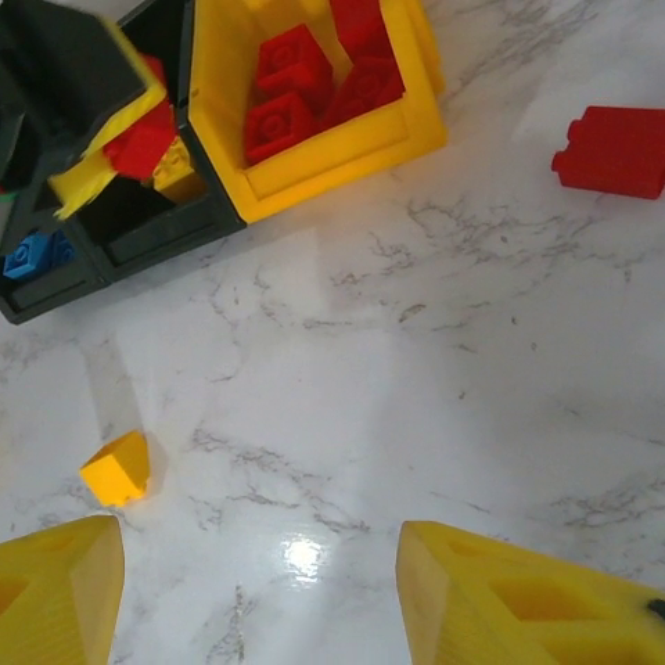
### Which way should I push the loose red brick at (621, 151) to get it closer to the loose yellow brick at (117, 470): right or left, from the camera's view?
Left

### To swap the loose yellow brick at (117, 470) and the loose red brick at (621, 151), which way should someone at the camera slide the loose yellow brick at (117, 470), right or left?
Right

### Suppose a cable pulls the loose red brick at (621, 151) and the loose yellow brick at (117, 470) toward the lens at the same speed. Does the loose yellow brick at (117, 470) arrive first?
No

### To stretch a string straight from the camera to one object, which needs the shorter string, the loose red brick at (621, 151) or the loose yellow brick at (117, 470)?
The loose red brick

